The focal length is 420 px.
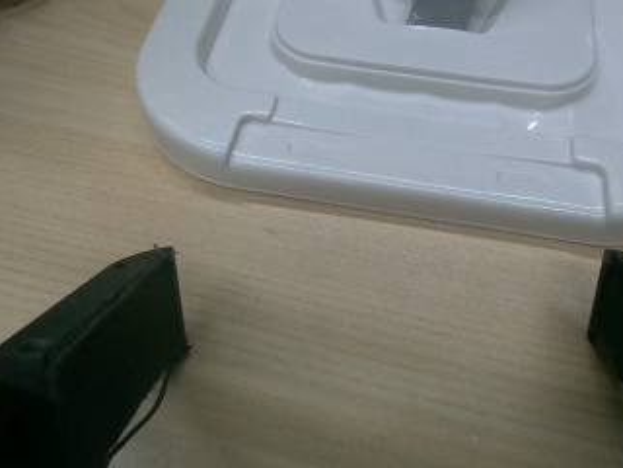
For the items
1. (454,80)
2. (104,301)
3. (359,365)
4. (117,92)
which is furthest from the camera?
(117,92)

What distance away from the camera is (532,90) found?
0.368 ft

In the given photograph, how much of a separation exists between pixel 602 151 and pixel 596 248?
0.080 ft

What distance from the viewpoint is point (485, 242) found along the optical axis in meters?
0.103

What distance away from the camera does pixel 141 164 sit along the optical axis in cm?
12.3

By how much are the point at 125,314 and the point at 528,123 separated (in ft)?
0.359

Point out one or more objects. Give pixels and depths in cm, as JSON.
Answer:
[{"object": "white lid", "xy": [442, 117], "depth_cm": 11.6}]

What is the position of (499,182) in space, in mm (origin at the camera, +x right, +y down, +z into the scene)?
(46, -13, 99)

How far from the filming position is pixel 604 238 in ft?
0.318

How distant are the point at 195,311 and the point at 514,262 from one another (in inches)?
3.07

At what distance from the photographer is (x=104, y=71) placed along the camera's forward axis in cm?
14.2

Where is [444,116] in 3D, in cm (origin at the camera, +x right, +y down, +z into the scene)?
(3.8, -3.3, 11.6)

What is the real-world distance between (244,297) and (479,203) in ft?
0.199

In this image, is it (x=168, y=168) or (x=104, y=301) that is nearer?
(x=104, y=301)

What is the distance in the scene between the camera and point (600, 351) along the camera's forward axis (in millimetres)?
89

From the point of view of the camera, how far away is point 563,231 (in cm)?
9.9

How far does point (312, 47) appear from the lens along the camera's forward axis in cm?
12.3

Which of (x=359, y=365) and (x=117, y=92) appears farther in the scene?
(x=117, y=92)
